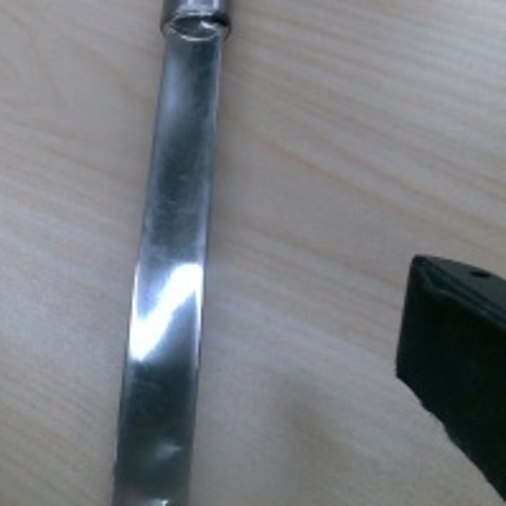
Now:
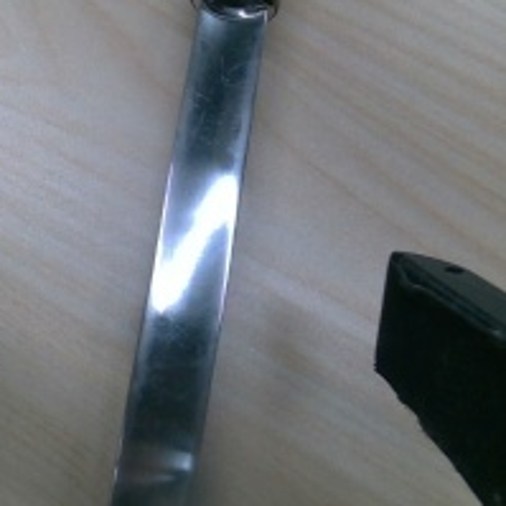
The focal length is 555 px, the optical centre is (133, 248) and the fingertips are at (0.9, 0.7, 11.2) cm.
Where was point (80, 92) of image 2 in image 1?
[75, 109]
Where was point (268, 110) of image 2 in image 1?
[233, 109]
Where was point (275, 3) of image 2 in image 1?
[229, 26]
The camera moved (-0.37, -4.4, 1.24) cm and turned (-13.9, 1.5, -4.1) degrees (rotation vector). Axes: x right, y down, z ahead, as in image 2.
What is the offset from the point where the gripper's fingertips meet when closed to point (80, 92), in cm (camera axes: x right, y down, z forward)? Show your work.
In image 1: (75, 109)
Lens distortion: small
With the camera's turn undone = (75, 109) rotated by (13.9, -1.5, 4.1) degrees = (70, -52)
Parallax in y = -52 − 92 = -144 px
Pixels from centre = -52 − 248 = -300 px
Depth = (focal length × move down − pixels from centre × move ahead) / parallax = (555 × (-4.4) − (-300) × 1.24) / (-144) = (-2442 − (-372)) / (-144) = -2070 / (-144) = 14.4 cm
Right of the camera = (x − centre x) × depth / focal length = (80 − 133) × 14.4 / 555 = -1.4 cm
Down from the camera = (y − centre y) × depth / focal length = (92 − 248) × 14.4 / 555 = -4.0 cm
Offset = (right, down, depth) − fingertips = (-1.4, -4.0, 14.4) − (0.9, 0.7, 11.2) = (-2.3, -4.7, 3.2) cm
Between the fingers? no
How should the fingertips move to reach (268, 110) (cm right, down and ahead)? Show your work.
In image 1: (233, 109)
Lens distortion: small
With the camera's turn undone = (233, 109) rotated by (13.9, -1.5, 4.1) degrees = (243, -37)
Parallax in y = -37 − 110 = -147 px
Pixels from centre = -37 − 248 = -285 px
Depth = (focal length × move down − pixels from centre × move ahead) / parallax = (555 × (-4.4) − (-285) × 1.24) / (-147) = (-2442 − (-353.4)) / (-147) = -2088.6 / (-147) = 14.2 cm
Right of the camera = (x − centre x) × depth / focal length = (268 − 133) × 14.2 / 555 = 3.5 cm
Down from the camera = (y − centre y) × depth / focal length = (110 − 248) × 14.2 / 555 = -3.5 cm
Offset = (right, down, depth) − fingertips = (3.5, -3.5, 14.2) − (0.9, 0.7, 11.2) = (2.6, -4.2, 3.0) cm
Between the fingers? no
